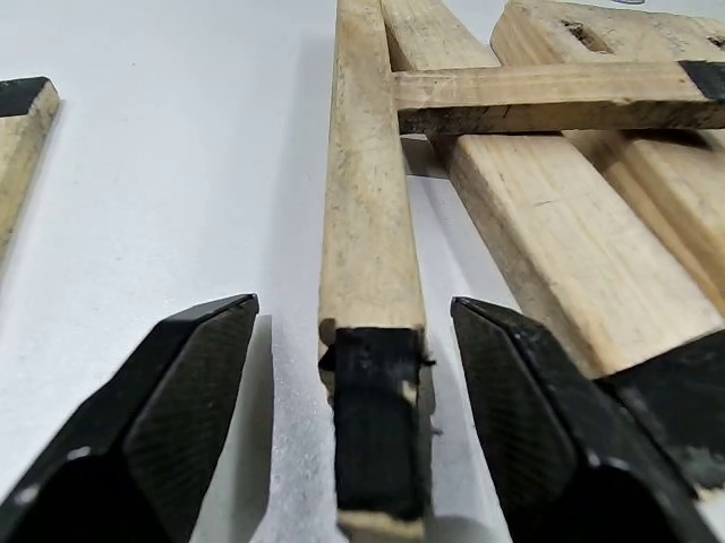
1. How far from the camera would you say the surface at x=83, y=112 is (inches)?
Approx. 5.8 inches
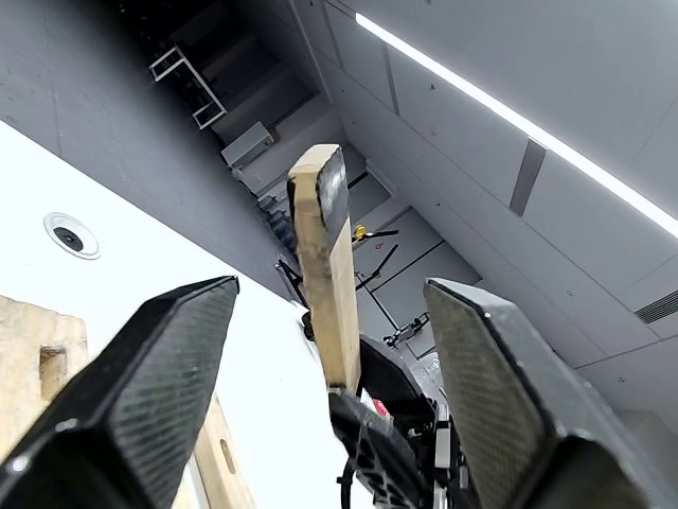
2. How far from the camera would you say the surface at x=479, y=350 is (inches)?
Approx. 2.6 inches
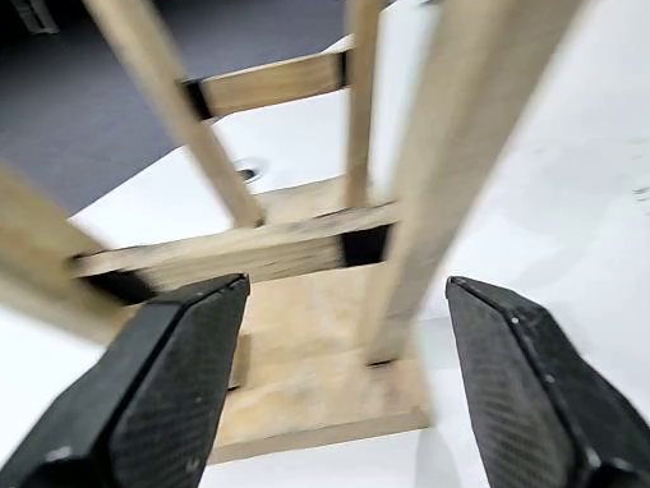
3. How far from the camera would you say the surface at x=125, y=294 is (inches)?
Approx. 6.2 inches
